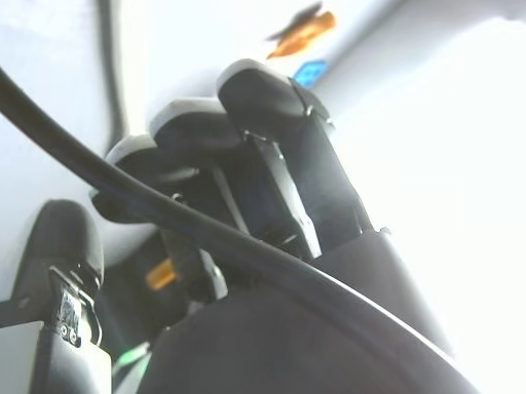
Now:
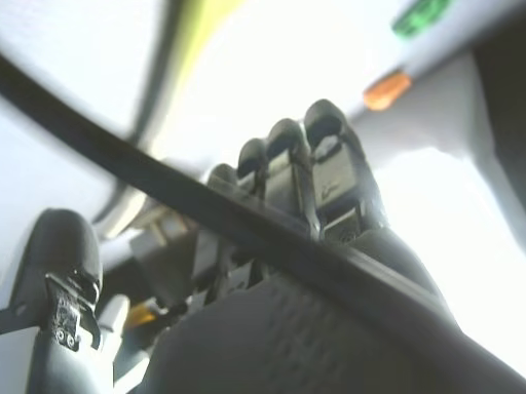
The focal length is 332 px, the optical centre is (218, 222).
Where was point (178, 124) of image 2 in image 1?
out of view
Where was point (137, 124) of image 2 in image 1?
[97, 2]
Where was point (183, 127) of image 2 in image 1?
[158, 6]
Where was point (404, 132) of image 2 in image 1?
[454, 7]
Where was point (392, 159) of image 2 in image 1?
[443, 44]
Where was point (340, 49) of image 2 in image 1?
out of view
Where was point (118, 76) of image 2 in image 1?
out of view
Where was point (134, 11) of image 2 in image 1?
out of view
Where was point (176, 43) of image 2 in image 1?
out of view
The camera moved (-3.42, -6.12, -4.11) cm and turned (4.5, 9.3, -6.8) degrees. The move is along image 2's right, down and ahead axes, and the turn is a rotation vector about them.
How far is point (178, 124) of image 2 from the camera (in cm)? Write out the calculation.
Match in image 1: out of view, so can't triangulate
Depth ≈ 26.7 cm
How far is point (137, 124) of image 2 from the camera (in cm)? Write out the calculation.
Match in image 1: (97, 2)
Lens distortion: small
With the camera's turn undone = (97, 2) rotated by (-4.5, -9.3, 6.8) degrees = (67, 9)
Disparity in y = 9 - 124 = -115 px
Pixels from centre = 9 - 222 = -213 px
Depth = (focal length · move down - pixels from centre · move ahead) / disparity = (332 · (-6.12) - (-213) · (-4.11)) / (-115) = (-2031.84 - 875.43) / (-115) = -2907.27 / (-115) = 25.3 cm
